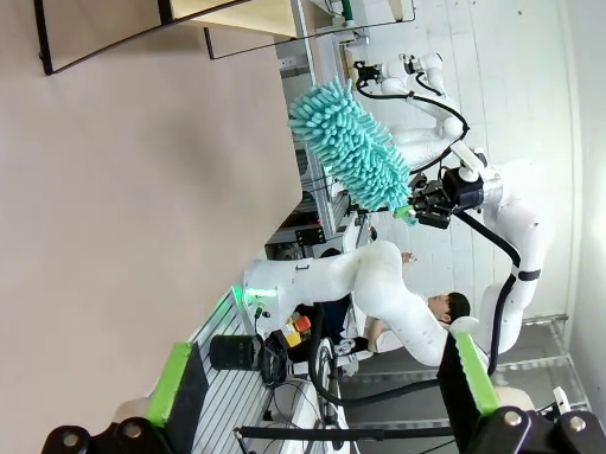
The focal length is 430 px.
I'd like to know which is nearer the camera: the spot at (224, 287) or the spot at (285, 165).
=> spot at (224, 287)
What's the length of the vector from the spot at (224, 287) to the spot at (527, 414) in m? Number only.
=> 0.6
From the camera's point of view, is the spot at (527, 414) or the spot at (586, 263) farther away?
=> spot at (586, 263)
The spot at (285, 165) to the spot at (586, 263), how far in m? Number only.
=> 3.1
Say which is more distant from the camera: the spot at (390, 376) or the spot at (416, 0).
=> spot at (390, 376)
